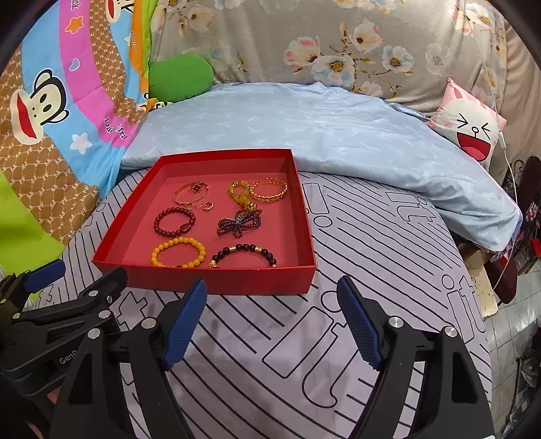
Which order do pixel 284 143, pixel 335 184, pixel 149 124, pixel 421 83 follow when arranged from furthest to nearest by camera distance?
pixel 421 83 > pixel 149 124 > pixel 284 143 > pixel 335 184

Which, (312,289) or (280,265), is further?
(280,265)

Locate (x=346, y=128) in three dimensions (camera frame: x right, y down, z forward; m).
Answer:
(0.196, -0.262, 0.485)

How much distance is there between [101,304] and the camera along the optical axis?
0.083 meters

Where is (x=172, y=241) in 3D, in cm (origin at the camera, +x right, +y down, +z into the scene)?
(-12.8, 1.9, 25.0)

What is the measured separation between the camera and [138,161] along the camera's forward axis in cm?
37.7

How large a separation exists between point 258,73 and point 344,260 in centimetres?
104.6

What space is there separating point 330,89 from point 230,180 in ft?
2.640

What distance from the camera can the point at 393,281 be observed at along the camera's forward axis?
21.4 centimetres

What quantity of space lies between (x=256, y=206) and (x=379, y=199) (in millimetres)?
211

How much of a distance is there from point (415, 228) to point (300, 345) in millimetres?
255

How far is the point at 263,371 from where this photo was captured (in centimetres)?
15.3

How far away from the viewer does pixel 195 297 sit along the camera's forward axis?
9.4cm

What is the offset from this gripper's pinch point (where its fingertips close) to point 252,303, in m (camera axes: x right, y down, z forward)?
(-0.020, 0.040, 0.072)

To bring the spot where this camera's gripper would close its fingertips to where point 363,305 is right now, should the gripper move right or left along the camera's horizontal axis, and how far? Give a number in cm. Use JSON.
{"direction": "right", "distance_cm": 3.8}

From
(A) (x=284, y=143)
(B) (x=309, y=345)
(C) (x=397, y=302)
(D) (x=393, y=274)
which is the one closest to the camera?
(B) (x=309, y=345)

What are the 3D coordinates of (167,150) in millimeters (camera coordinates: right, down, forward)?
(-214, -159, 372)

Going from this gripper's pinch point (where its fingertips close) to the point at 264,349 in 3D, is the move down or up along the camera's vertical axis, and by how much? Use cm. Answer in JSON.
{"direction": "down", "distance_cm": 7.4}

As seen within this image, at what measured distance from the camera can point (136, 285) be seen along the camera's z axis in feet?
0.650

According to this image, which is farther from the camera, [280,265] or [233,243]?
[233,243]

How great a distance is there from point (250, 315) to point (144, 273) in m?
0.113

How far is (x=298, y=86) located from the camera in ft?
2.734

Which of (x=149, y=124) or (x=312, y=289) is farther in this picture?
(x=149, y=124)

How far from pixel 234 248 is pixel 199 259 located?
0.141 ft

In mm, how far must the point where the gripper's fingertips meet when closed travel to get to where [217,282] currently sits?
78

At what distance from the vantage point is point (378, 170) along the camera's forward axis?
34.6cm

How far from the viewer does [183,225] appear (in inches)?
10.58
